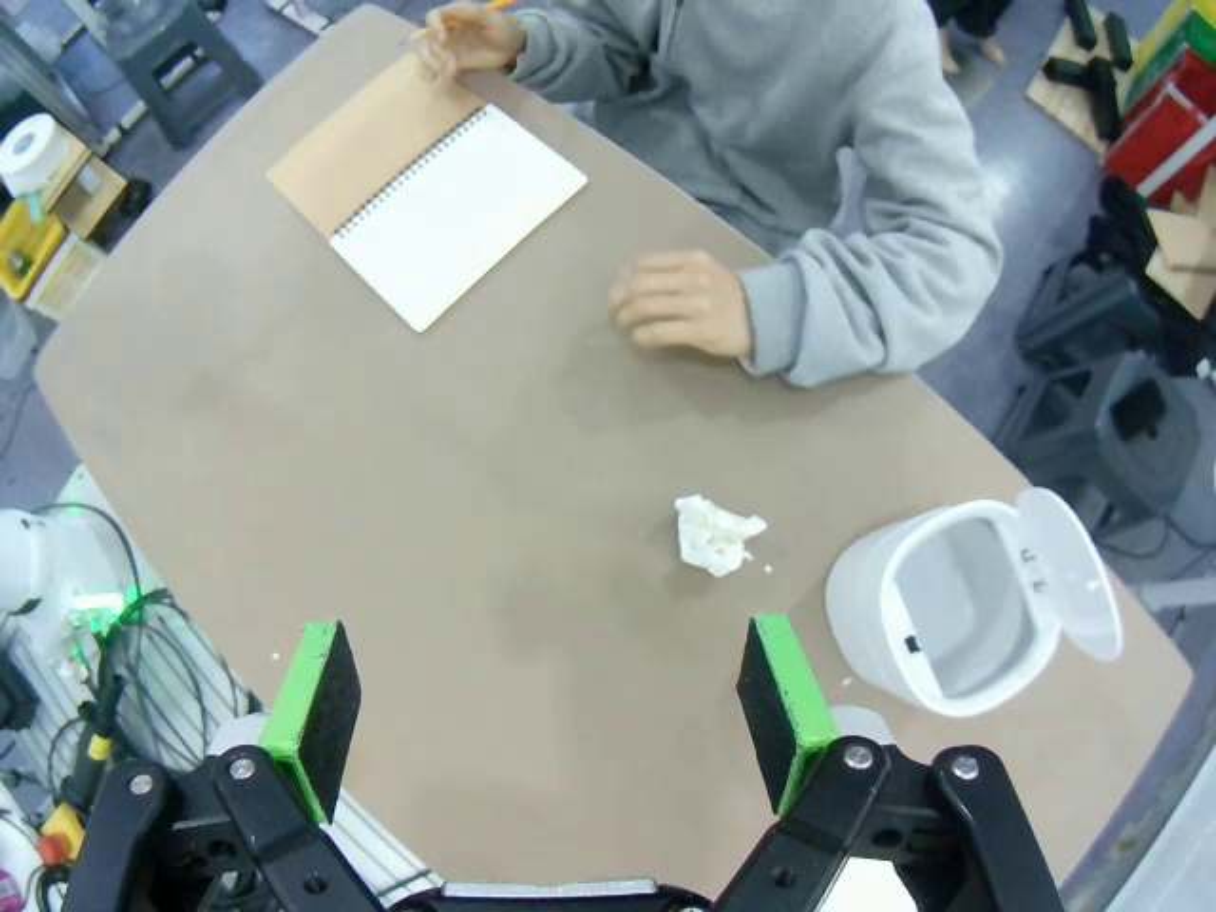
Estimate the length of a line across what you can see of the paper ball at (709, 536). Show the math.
Real size ≈ 6.1 cm
Edge pixels: (676, 525), (748, 550)
Size in the image = √((748 - 676)² + (550 - 525)²) = 76 px
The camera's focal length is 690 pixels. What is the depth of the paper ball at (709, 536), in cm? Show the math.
Distance = focal length × real size / size in the image = 690 × 6.1 / 76 = 55.4 cm
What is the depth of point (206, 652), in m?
0.691
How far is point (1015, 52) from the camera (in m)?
1.635
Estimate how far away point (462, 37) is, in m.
0.567
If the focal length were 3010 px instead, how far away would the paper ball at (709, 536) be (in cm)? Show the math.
Distance = focal length × real size / size in the image = 3010 × 6.1 / 76 = 241.6 cm
